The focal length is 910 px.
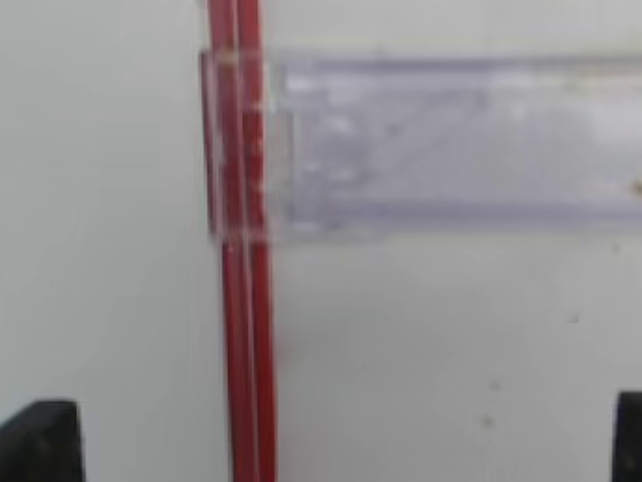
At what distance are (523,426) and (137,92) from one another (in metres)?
0.112

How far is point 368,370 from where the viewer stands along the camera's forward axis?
20.6 cm

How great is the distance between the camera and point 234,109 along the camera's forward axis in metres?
0.193

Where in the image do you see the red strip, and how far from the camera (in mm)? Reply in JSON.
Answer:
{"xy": [241, 296], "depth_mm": 204}

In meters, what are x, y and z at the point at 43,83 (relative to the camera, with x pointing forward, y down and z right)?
(0.196, -0.033, -0.059)

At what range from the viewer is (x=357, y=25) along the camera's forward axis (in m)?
0.186

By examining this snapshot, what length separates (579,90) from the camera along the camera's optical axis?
0.184 m

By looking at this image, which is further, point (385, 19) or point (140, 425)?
point (140, 425)

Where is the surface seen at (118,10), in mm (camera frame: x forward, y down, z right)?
(190, -47, -42)

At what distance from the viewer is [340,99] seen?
19.0 cm

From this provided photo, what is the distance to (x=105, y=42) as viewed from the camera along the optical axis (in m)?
0.192

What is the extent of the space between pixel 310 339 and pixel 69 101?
0.240ft

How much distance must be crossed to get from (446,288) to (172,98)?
0.235ft

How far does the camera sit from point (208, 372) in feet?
0.689

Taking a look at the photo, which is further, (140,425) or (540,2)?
(140,425)

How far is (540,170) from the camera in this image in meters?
0.189

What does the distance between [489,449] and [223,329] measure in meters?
0.067
